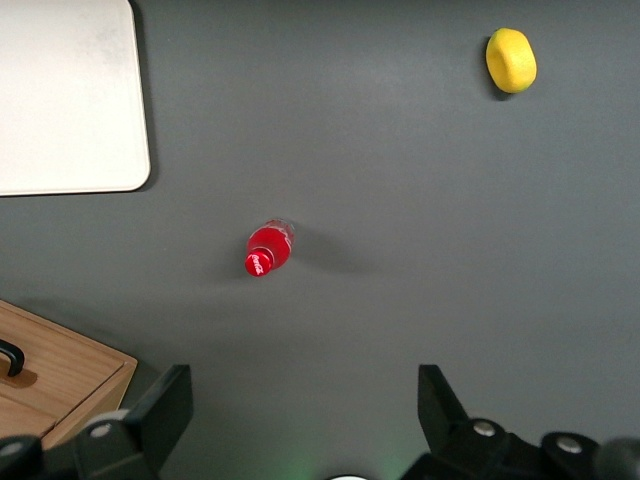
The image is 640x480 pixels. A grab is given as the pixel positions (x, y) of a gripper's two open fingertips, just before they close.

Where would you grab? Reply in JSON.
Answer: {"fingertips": [[233, 248], [295, 256]]}

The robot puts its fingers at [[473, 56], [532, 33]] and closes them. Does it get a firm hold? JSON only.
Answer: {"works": true}

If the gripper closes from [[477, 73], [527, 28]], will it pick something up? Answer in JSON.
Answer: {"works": true}

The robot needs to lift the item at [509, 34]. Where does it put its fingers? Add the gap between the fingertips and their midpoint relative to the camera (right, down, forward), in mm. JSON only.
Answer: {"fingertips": [[477, 74], [537, 48]], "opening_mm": 88, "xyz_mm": [253, -247, 528]}

